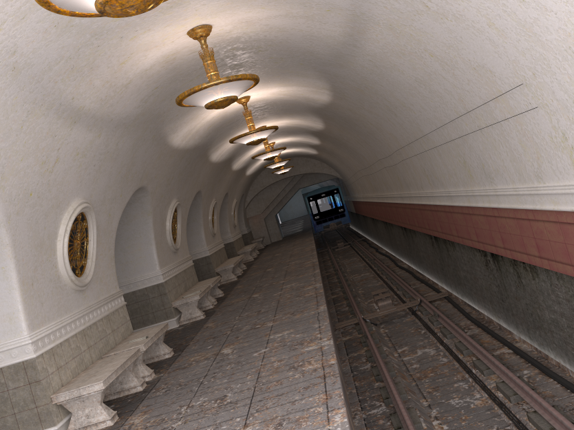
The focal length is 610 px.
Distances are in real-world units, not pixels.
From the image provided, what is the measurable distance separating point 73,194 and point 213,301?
274 inches

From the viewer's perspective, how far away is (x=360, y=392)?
854cm

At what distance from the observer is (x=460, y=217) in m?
9.73

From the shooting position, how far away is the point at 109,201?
9.50 meters

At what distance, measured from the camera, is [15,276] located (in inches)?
261

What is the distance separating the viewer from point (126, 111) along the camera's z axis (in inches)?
325

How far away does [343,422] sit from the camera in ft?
15.9

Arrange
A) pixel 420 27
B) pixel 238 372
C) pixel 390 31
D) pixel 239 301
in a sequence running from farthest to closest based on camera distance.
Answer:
pixel 239 301 → pixel 238 372 → pixel 390 31 → pixel 420 27

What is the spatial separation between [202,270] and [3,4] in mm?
14678

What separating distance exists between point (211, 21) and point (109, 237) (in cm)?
434

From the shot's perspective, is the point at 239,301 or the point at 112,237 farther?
the point at 239,301

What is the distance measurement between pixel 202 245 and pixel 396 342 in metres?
9.15

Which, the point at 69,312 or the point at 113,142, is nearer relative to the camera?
the point at 69,312

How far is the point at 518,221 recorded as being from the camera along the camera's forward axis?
7009mm

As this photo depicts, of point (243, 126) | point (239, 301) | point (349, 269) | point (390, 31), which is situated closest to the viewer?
point (390, 31)

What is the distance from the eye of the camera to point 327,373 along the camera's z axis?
20.6 feet

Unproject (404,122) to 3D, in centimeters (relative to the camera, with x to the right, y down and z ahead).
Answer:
(194, -154, 1007)

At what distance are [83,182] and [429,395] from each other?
17.6 ft

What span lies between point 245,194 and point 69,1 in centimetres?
2669

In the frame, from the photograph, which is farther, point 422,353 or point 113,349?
point 422,353

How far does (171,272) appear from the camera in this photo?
1351 centimetres

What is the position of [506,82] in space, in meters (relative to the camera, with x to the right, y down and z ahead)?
(1.99, -1.20, 5.49)

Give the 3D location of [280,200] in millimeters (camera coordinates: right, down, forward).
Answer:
(-351, -780, 32770)
